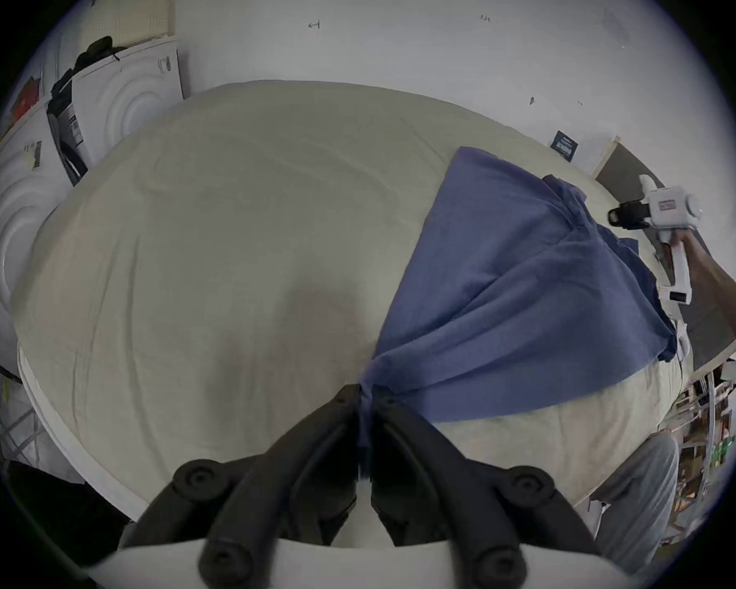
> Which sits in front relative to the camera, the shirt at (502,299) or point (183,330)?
Point (183,330)
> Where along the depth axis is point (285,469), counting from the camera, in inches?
2.0 in
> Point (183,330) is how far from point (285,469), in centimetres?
12.5 cm
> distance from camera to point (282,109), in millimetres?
342 mm
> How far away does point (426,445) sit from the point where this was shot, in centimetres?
6.3 cm
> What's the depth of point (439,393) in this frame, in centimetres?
14.3 cm
